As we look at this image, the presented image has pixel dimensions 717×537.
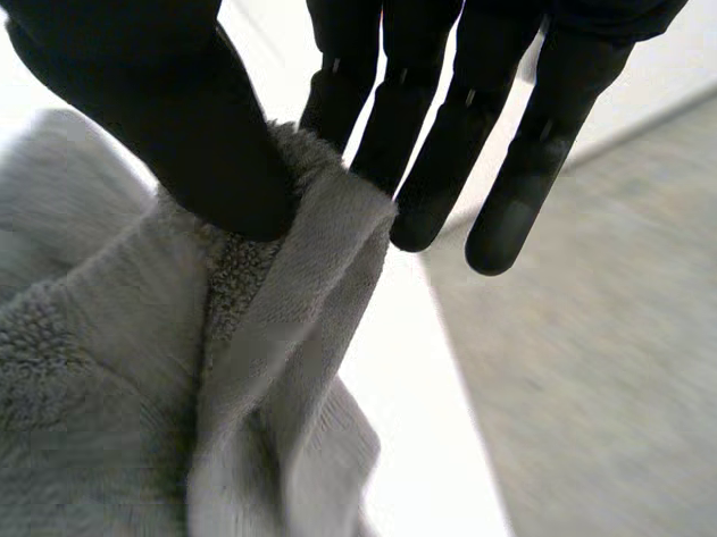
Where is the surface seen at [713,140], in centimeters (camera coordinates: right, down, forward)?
(56.5, -20.5, 71.0)

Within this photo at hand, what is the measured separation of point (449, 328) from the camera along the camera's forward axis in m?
0.785

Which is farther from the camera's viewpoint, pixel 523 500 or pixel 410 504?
pixel 523 500

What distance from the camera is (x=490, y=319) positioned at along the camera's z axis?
75.4 centimetres

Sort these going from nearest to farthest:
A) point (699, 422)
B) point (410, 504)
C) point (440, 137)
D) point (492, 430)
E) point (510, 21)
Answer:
1. point (510, 21)
2. point (440, 137)
3. point (410, 504)
4. point (699, 422)
5. point (492, 430)

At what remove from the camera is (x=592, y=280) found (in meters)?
0.694

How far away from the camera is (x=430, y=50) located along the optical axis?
131mm

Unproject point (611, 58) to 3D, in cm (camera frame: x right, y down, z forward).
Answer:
(6.0, -5.0, 10.5)

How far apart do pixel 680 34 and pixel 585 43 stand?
0.779 metres

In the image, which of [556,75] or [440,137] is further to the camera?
[440,137]

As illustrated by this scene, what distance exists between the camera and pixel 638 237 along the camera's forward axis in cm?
69.2

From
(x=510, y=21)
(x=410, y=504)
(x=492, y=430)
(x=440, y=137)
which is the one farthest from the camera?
(x=492, y=430)

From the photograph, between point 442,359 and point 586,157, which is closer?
point 442,359

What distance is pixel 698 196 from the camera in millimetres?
676

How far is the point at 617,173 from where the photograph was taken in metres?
0.771

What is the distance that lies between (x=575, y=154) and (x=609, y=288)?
0.273 m

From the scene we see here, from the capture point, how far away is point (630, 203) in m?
0.729

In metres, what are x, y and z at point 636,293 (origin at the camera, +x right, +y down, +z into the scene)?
(0.404, 0.036, 0.649)

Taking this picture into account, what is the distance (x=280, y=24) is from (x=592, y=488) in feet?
2.319

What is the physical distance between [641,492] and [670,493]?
0.029 m

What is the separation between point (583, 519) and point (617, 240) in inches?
16.15

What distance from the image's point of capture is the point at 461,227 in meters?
0.890

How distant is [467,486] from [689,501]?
25.1 cm
